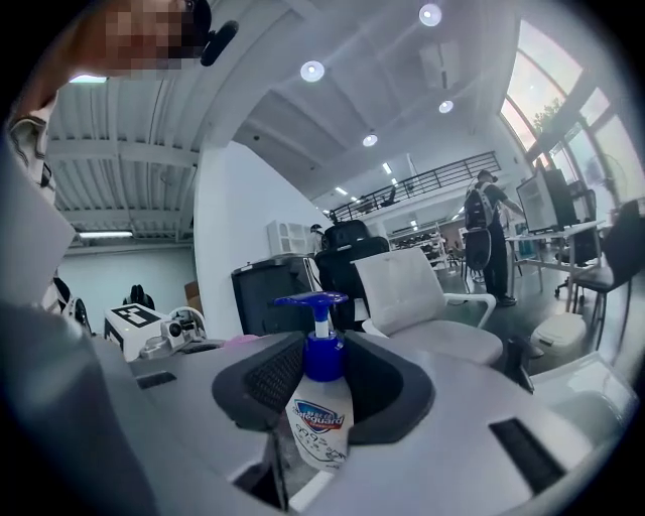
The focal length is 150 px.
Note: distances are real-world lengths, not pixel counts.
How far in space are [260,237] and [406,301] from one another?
233.2 cm

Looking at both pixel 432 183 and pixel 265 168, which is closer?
pixel 265 168

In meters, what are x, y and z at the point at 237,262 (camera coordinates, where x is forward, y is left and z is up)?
(2.011, 1.224, -0.059)

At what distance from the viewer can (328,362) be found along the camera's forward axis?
3.34 inches

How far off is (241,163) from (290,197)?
124.2 centimetres

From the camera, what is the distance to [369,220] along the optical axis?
216.73 inches

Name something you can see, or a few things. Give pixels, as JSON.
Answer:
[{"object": "soap dispenser", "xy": [320, 413]}]

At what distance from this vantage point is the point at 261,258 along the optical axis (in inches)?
94.13

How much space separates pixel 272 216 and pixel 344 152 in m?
4.764

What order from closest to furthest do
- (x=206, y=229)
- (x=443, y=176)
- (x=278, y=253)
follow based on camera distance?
(x=206, y=229) < (x=278, y=253) < (x=443, y=176)

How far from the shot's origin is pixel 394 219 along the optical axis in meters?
5.306

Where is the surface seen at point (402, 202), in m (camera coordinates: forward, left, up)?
(4.889, -2.816, 2.001)

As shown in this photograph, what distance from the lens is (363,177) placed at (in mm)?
6006

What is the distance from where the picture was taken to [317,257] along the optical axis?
1058 millimetres

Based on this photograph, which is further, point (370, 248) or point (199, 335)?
point (199, 335)

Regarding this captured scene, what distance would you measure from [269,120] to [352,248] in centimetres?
539.8

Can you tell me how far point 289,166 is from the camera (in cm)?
546.6

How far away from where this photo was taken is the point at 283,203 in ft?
9.950
